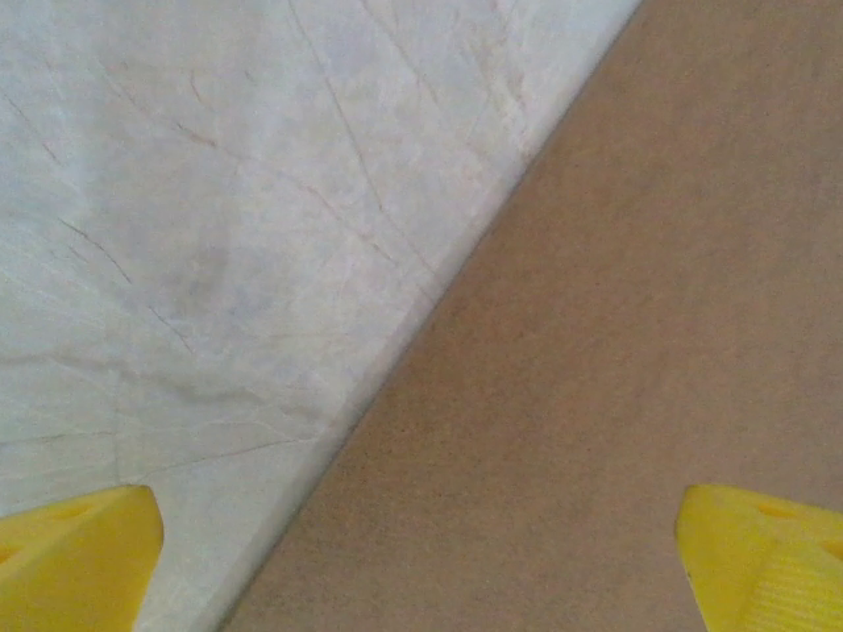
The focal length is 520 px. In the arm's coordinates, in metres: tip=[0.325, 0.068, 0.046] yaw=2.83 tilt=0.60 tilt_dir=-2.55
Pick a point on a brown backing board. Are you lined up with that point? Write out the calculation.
Brown backing board: at (634, 342)
Going straight down, the gripper lands at: (373, 474)
Offset right in the picture: about 0.075 m
Offset up in the picture: about 0.028 m
Picture right, in the arm's axes = (cos(yaw), sin(yaw)) = (cos(2.83), sin(2.83)) = (-0.952, 0.307)
Picture up, in the arm's axes = (-sin(yaw), cos(yaw)) = (-0.307, -0.952)
Move = offset right * picture right + offset up * picture up = 0.075 * (-0.952, 0.307) + 0.028 * (-0.307, -0.952) = (-0.080, -0.004) m
New position = tip + move = (0.325, 0.068) + (-0.080, -0.004) = (0.245, 0.064) m
Length of the move = sqrt((-0.080)^2 + (-0.004)^2) = 0.080 m
Lined up (within 0.02 m)? 0.080 >= 0.02, so no
